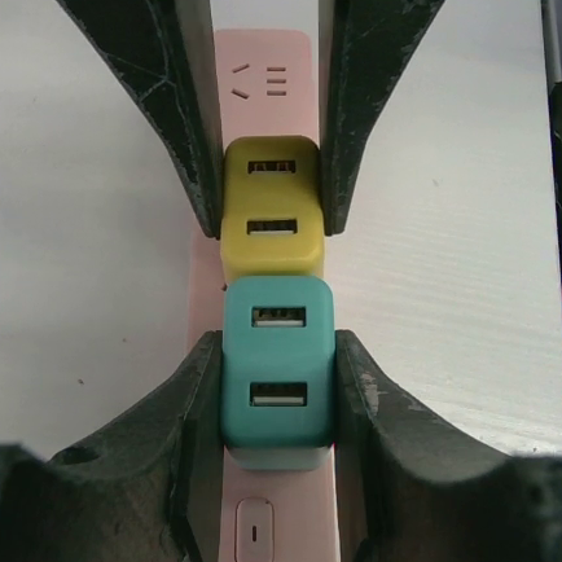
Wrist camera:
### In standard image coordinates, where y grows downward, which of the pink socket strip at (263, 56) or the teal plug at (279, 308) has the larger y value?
the teal plug

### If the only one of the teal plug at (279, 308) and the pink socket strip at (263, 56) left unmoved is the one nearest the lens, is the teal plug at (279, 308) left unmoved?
yes

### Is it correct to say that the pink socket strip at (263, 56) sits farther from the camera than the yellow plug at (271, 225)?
yes

